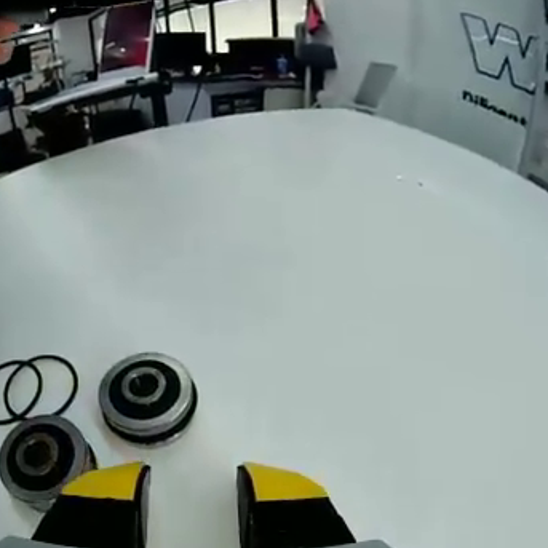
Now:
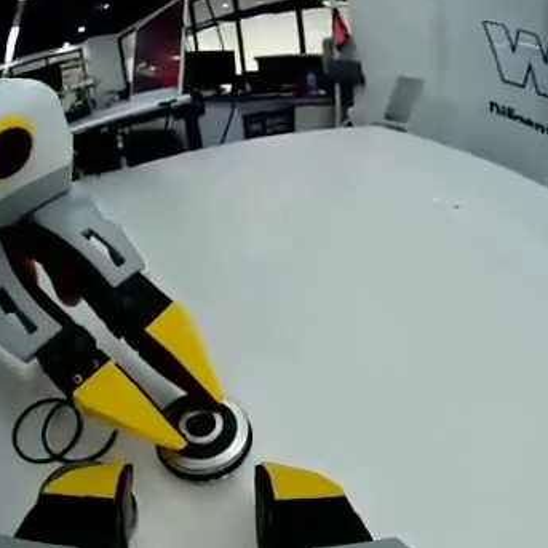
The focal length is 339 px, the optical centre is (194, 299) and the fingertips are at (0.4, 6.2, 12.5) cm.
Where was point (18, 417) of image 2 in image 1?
out of view
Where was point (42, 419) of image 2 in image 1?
[4, 380]
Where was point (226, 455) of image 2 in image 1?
[167, 416]
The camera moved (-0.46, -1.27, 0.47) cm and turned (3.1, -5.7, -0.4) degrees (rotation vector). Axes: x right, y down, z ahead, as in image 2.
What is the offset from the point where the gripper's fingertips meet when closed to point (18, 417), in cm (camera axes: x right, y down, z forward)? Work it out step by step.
Match in image 1: out of view, so can't triangulate
Estimated depth ≈ 17.1 cm
Right of the camera ≈ -10.3 cm
Down from the camera ≈ 6.9 cm
From the fingertips = (right, down, depth) − fingertips = (-10.3, 6.9, 17.1) − (0.4, 6.2, 12.5) = (-10.7, 0.7, 4.6) cm
Between the fingers? no
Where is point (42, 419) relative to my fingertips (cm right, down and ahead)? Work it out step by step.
Match in image 1: (4, 380)
Lens distortion: too large to triangulate
Estimated depth ≈ 17.1 cm
Right of the camera ≈ -8.6 cm
Down from the camera ≈ 6.8 cm
From the fingertips = (right, down, depth) − fingertips = (-8.6, 6.8, 17.1) − (0.4, 6.2, 12.5) = (-9.0, 0.6, 4.6) cm
Between the fingers? no
